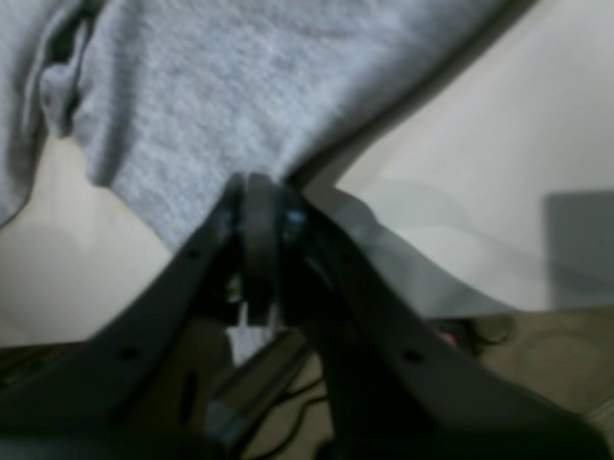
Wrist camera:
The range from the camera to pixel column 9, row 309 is 0.30 metres.
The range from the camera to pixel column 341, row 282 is 0.07 metres.
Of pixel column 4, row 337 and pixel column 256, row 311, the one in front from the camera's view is pixel column 256, row 311.
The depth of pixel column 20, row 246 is 0.24 metres.
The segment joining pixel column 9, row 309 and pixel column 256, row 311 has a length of 0.34 metres.
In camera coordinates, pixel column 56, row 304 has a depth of 0.24 metres.
